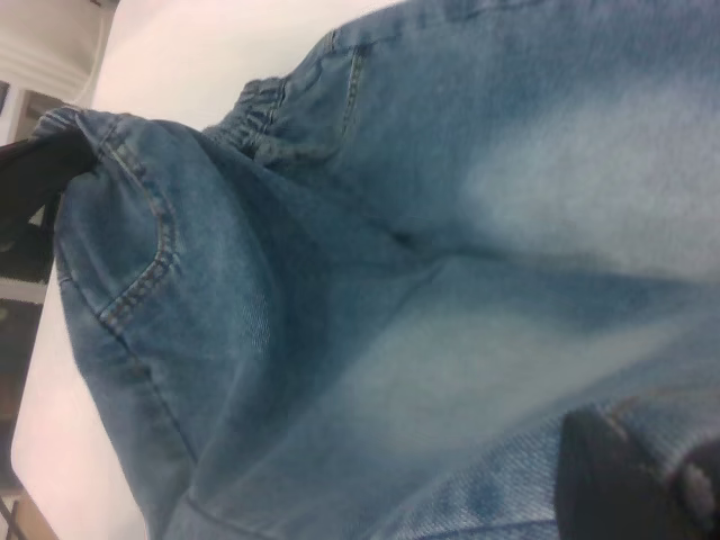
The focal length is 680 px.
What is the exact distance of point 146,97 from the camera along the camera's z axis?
793 mm
